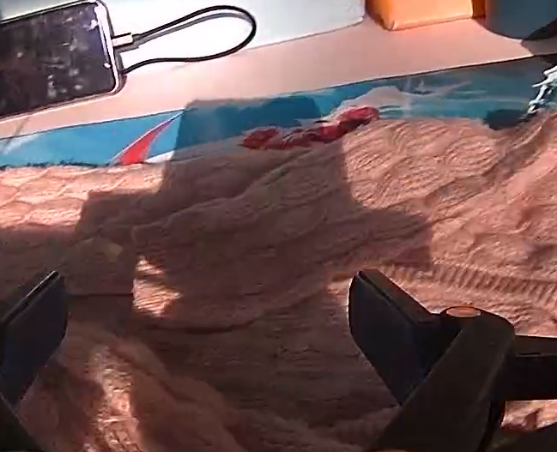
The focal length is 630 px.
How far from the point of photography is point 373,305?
12.6 cm

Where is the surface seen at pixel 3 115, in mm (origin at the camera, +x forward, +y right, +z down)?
(460, -213, -82)

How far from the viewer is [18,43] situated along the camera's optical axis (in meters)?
0.445

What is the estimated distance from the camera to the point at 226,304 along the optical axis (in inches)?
9.46

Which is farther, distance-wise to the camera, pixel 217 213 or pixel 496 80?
pixel 496 80

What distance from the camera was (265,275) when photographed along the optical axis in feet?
0.807

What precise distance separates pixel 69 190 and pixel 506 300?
0.739 feet

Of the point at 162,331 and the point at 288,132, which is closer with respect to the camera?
the point at 162,331

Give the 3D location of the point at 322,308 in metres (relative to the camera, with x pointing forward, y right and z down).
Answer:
(0.233, 0.016, 0.030)

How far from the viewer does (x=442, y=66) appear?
16.49 inches

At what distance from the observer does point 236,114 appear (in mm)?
403

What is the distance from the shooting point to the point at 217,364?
0.223m

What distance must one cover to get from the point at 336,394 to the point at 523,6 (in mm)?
341

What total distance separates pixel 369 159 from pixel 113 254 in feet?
0.394

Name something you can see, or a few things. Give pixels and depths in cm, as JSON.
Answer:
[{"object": "sweater", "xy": [398, 234], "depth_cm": 25.0}]

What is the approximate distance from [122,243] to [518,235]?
0.551ft

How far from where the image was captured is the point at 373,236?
9.93 inches
